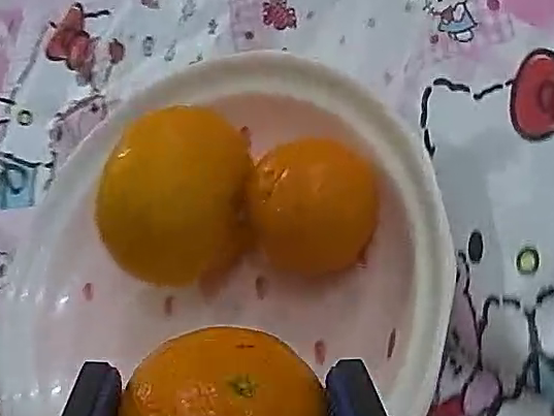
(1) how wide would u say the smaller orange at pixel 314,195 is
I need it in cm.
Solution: 4.2
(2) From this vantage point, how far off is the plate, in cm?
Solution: 19.4
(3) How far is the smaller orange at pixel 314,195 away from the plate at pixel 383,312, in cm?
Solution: 4.3
